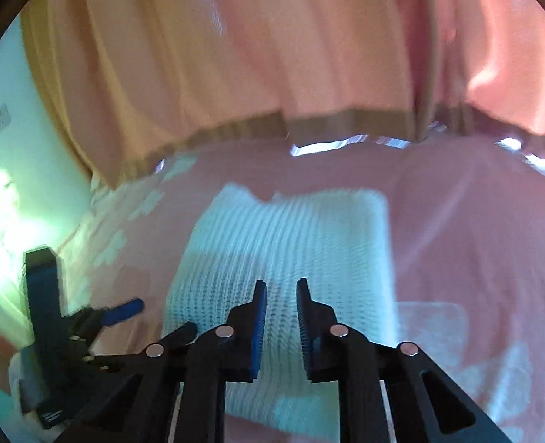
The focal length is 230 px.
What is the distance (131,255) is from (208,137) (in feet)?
1.144

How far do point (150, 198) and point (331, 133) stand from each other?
1.724ft

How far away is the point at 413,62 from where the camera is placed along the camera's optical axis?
0.240m

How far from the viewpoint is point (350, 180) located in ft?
1.353

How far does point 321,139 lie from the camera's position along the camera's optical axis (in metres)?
0.415

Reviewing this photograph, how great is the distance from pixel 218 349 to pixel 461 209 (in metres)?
0.416

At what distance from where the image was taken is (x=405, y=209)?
0.334 meters

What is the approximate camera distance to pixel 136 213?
59.1cm

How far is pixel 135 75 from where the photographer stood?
0.367m

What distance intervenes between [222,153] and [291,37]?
361mm

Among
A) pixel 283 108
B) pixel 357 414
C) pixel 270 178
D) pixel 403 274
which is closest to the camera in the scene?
pixel 357 414

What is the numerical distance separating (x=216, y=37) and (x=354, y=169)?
0.367 meters

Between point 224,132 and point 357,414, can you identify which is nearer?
point 357,414

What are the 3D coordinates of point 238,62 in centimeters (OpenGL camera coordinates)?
(-6.4, 29.9, -35.1)

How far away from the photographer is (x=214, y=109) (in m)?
0.451

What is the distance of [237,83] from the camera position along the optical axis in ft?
1.300

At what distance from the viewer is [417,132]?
0.340 meters

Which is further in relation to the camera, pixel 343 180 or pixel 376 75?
pixel 343 180

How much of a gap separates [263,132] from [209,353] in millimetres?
488

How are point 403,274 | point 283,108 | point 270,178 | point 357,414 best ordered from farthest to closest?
point 270,178, point 283,108, point 403,274, point 357,414

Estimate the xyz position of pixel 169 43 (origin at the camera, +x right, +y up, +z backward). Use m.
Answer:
(-0.201, 0.350, -0.311)

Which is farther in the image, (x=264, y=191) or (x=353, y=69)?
(x=264, y=191)

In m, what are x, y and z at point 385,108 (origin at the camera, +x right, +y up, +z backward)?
(0.196, 0.197, -0.328)
